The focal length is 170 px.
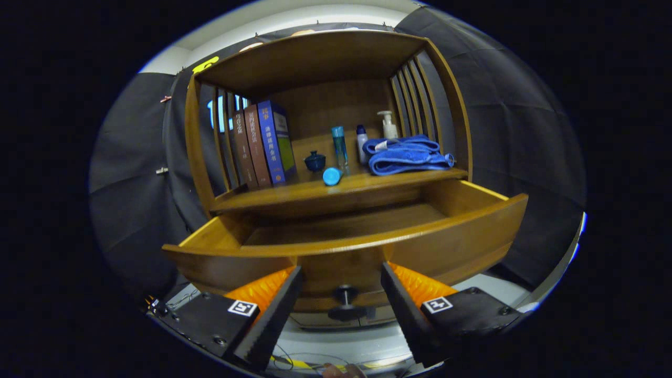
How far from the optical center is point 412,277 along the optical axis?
0.10 meters

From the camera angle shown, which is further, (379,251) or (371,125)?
(371,125)

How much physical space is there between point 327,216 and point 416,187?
24.8cm

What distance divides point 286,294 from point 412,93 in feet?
1.86

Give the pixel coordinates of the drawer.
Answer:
[346, 236]

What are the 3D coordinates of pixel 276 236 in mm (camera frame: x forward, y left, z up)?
(374, 149, -109)

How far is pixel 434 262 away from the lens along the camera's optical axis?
5.34 inches

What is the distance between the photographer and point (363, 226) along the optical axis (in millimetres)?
365

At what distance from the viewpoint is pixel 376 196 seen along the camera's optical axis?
0.43 meters

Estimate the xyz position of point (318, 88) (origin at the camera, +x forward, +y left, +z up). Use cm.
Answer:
(50.8, 7.7, 45.1)

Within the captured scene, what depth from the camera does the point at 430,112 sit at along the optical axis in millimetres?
357

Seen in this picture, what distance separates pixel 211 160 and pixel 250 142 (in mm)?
702

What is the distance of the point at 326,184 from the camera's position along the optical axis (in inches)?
13.20

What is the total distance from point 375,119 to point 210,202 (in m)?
0.58

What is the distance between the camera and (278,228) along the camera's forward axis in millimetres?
409

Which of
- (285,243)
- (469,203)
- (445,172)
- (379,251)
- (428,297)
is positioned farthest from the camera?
(285,243)

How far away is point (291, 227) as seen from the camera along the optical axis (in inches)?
15.92

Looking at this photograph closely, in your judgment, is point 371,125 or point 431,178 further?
point 371,125
